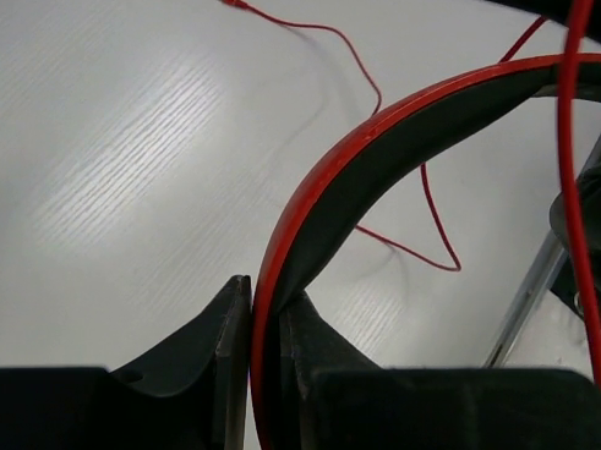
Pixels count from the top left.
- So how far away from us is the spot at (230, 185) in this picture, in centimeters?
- ~40.6 cm.
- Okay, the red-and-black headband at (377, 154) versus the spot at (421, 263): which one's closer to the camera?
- The red-and-black headband at (377, 154).
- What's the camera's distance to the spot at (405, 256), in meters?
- ~0.452 m.
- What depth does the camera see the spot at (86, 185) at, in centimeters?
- ~36.6 cm.
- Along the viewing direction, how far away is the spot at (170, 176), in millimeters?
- ~390 mm.
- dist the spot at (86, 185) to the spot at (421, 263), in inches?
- ~11.9 in.
